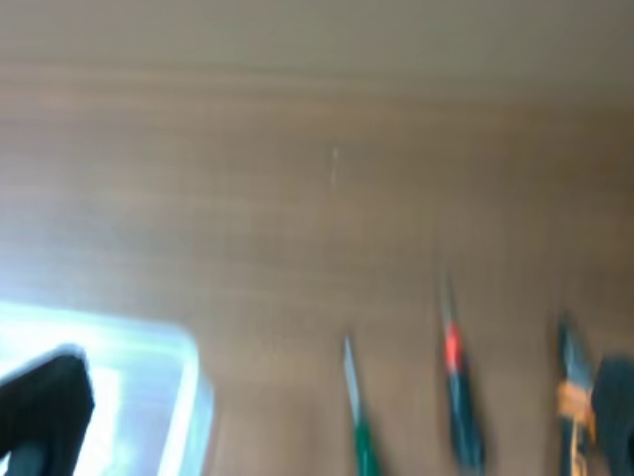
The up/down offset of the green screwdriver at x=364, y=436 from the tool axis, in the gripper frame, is 24.6 cm down.
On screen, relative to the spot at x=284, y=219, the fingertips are lower.
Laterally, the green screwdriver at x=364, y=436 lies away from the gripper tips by 1.4 cm to the right.
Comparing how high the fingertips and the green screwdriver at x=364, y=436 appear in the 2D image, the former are higher.
